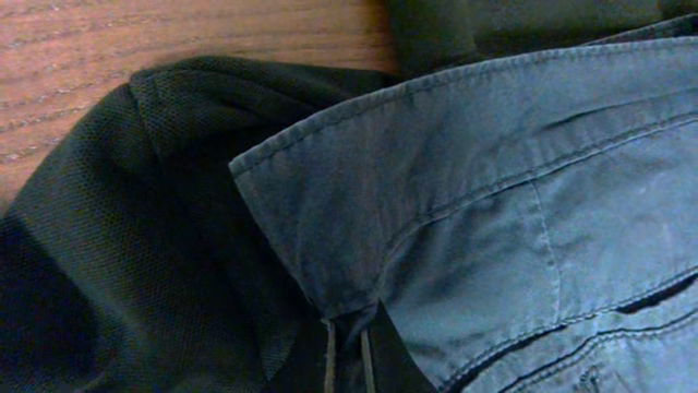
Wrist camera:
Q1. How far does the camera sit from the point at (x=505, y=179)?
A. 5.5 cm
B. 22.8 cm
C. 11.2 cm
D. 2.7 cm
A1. C.

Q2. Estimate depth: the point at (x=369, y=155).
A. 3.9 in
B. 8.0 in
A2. A.

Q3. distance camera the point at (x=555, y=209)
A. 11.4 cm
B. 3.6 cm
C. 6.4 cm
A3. A.

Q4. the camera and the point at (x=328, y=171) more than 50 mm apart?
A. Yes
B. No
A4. A.

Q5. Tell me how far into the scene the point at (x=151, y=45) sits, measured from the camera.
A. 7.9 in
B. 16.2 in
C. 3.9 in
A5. C.

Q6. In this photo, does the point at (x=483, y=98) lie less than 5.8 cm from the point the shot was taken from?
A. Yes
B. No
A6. B.

